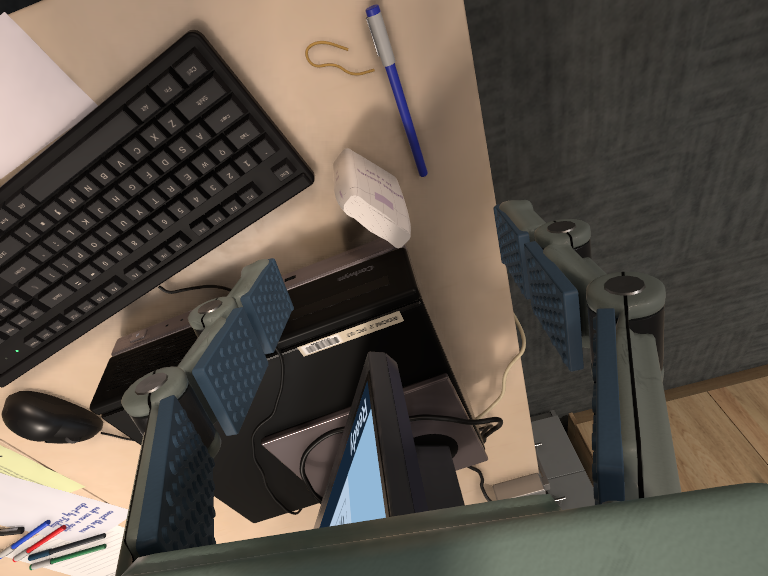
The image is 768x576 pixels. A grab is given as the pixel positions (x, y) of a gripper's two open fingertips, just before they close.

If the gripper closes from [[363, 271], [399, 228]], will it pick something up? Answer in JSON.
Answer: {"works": false, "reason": "finger_hits_object"}

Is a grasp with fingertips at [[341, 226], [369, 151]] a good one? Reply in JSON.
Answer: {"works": true}

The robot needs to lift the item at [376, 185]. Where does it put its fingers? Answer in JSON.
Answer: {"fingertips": [[328, 174], [413, 227]]}

